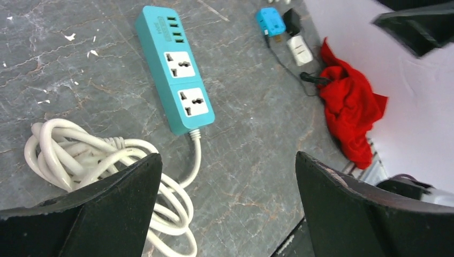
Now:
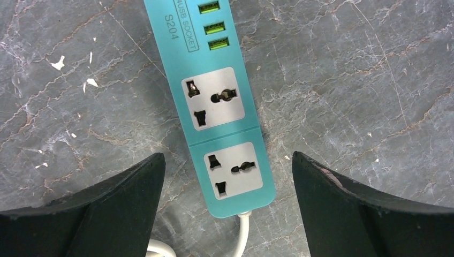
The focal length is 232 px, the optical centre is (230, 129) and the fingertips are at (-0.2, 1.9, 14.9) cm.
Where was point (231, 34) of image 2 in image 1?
[184, 38]
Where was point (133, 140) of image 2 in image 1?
[121, 91]
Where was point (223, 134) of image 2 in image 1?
[186, 82]
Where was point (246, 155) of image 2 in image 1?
[198, 94]
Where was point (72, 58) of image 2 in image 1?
[80, 36]
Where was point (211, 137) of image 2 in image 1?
[180, 82]
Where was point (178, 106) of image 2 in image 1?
[155, 71]
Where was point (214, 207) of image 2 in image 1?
[186, 121]
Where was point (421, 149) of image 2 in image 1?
[267, 114]
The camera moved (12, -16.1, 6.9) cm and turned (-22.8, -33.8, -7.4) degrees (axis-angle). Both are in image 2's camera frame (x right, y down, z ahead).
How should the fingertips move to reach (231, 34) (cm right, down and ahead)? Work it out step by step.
In image 1: (184, 38)
Lens distortion: small
Corrected for the turn = (184, 38) rotated by (22.8, 33.8, 7.4) degrees = (363, -113)
Disparity in y = -113 − 34 = -147 px
Pixels from centre = -113 − 129 = -242 px
Depth = (focal length × move down − pixels from centre × move ahead) / disparity = (232 × (-16.1) − (-242) × 6.9) / (-147) = (-3735.2 − (-1669.8)) / (-147) = -2065.4 / (-147) = 14.1 cm
Right of the camera = (x − centre x) × depth / focal length = (231 − 230) × 14.1 / 232 = 0.1 cm
Down from the camera = (y − centre y) × depth / focal length = (34 − 129) × 14.1 / 232 = -5.8 cm
Offset = (right, down, depth) − fingertips = (0.1, -5.8, 14.1) − (-0.2, 1.9, 14.9) = (0.3, -7.7, -0.8) cm
Is that point where the fingertips would close? no
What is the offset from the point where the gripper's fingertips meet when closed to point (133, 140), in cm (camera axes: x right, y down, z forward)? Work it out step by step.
In image 1: (121, 91)
Lens distortion: small
Corrected for the turn = (121, 91) rotated by (22.8, 33.8, 7.4) degrees = (274, -17)
Disparity in y = -17 − 140 = -157 px
Pixels from centre = -17 − 129 = -146 px
Depth = (focal length × move down − pixels from centre × move ahead) / disparity = (232 × (-16.1) − (-146) × 6.9) / (-157) = (-3735.2 − (-1007.4)) / (-157) = -2727.8 / (-157) = 17.4 cm
Right of the camera = (x − centre x) × depth / focal length = (133 − 230) × 17.4 / 232 = -7.3 cm
Down from the camera = (y − centre y) × depth / focal length = (140 − 129) × 17.4 / 232 = 0.8 cm
Offset = (right, down, depth) − fingertips = (-7.3, 0.8, 17.4) − (-0.2, 1.9, 14.9) = (-7.1, -1.1, 2.5) cm
Is that point where the fingertips would close? no
